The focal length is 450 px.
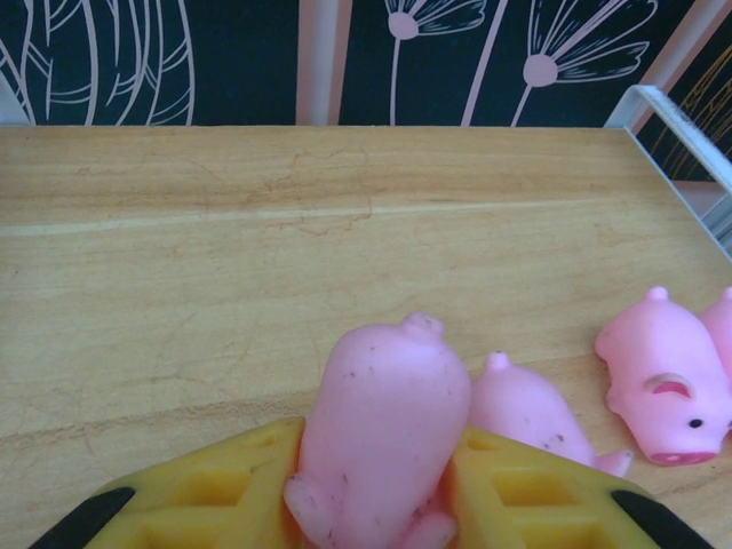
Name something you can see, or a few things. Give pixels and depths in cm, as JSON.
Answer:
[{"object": "pig", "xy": [383, 412], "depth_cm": 7.1}]

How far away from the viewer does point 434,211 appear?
0.181 meters

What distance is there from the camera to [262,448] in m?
0.078

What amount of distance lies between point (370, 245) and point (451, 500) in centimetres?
10.4

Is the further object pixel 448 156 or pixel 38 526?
pixel 448 156

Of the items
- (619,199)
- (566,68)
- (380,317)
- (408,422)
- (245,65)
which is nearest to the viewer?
(408,422)

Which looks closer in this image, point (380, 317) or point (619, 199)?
point (380, 317)

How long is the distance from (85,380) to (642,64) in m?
0.542

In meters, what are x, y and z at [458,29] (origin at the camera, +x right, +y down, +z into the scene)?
(0.084, -0.220, 0.399)

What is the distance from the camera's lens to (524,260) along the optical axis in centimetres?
17.3

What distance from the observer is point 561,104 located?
0.479 meters

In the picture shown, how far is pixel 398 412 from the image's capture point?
0.070 metres

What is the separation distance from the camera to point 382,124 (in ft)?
1.545

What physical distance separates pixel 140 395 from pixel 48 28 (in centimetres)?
38.1

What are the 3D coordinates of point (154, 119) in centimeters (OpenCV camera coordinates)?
(-20.2, -15.3, 43.5)

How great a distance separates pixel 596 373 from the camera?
14.8cm

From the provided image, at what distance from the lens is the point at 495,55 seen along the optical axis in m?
0.424

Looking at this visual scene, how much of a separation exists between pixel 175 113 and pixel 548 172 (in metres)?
0.366
